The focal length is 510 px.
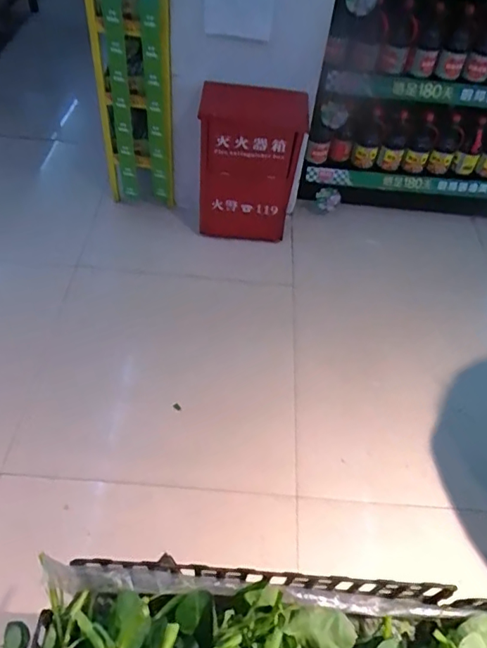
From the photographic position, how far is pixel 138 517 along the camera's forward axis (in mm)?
1394

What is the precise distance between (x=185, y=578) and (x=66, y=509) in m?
1.014

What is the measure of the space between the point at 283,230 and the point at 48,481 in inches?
49.39

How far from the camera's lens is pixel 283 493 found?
143.5 cm

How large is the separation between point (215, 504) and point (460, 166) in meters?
1.694

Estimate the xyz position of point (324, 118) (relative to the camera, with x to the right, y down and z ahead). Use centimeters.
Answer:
(29.6, -75.0, 187.7)

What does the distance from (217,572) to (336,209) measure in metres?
1.955

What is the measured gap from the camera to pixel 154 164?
1.990 metres

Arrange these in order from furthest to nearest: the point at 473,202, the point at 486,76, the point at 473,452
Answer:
1. the point at 473,202
2. the point at 486,76
3. the point at 473,452

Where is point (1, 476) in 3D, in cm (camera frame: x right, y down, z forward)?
(-66.4, 41.9, 141.0)

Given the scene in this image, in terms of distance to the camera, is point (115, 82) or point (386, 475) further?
point (115, 82)

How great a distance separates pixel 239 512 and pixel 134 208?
4.383ft

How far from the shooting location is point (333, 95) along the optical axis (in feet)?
5.897

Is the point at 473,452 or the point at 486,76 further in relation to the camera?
the point at 486,76

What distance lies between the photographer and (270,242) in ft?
6.960

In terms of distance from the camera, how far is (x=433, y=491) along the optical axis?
145.4 centimetres

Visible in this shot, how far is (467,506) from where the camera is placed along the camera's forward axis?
4.720 feet

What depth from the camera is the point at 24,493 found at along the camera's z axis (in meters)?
1.396

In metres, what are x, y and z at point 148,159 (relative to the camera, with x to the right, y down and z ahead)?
(-0.370, -0.643, 2.014)

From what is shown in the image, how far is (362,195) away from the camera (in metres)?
2.220

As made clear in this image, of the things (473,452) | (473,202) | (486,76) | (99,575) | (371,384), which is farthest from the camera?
(473,202)

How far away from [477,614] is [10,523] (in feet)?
4.006
